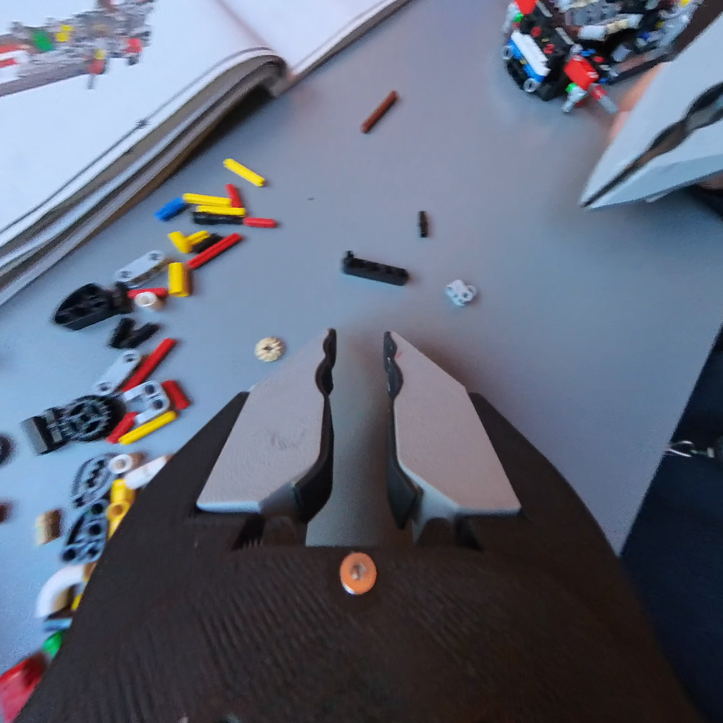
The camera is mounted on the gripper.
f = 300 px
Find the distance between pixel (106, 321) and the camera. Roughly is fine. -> 15 cm
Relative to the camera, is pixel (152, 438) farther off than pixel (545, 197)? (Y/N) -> N
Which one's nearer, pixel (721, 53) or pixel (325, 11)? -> pixel (721, 53)
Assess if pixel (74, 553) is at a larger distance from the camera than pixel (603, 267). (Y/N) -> N
